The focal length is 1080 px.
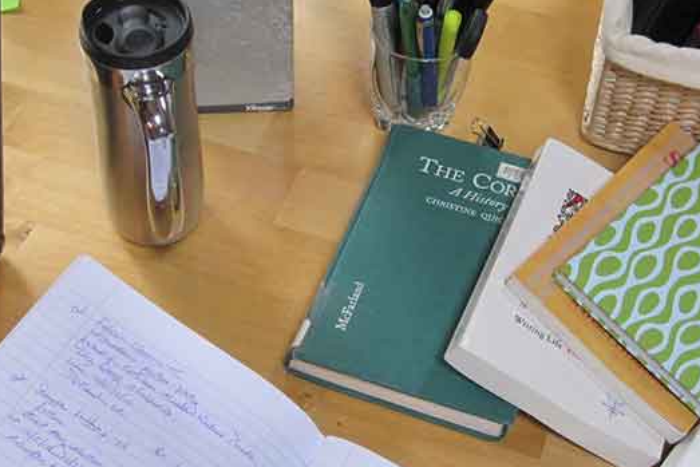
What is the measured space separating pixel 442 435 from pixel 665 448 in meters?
0.15

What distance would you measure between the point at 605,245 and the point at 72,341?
0.37 meters

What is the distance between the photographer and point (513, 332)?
0.73 metres

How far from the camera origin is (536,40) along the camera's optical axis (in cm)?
97

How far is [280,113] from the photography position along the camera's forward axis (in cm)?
90

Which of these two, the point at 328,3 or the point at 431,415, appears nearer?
the point at 431,415

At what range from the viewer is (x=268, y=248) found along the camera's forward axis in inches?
32.1

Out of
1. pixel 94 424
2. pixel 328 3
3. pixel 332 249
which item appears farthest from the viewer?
pixel 328 3

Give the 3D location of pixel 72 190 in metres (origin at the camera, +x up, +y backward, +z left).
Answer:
(0.03, -0.83, 0.22)

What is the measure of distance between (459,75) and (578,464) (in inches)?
12.3

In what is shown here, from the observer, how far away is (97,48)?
0.67 m

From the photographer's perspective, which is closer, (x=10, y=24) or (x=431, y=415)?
(x=431, y=415)

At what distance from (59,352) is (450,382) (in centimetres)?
26

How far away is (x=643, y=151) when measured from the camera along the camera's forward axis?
2.70ft

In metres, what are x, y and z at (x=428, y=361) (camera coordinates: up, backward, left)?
(-0.09, -0.73, -0.05)

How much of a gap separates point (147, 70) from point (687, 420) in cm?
41

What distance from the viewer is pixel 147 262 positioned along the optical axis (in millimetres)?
799

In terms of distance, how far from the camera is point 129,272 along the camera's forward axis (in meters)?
0.79

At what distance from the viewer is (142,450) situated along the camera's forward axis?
0.68 m

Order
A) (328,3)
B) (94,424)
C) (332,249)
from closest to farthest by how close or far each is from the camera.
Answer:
(94,424), (332,249), (328,3)

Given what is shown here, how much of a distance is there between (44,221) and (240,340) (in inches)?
7.2

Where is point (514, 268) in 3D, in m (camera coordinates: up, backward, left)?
(-0.02, -0.75, -0.11)

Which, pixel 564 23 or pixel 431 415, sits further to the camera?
pixel 564 23
